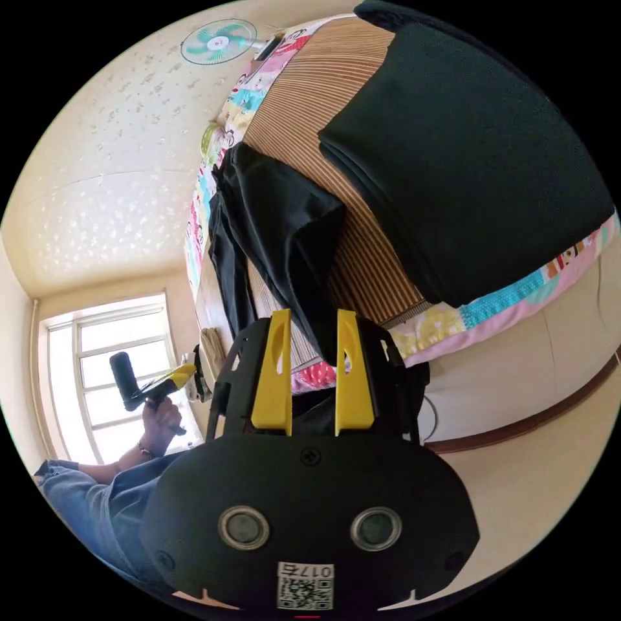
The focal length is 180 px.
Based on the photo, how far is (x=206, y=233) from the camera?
859 mm

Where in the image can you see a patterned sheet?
[517,284]

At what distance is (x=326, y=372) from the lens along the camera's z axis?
339 mm

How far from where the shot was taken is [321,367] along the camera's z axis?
348mm

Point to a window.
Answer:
(97, 362)

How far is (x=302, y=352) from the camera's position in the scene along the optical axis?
35.7 cm
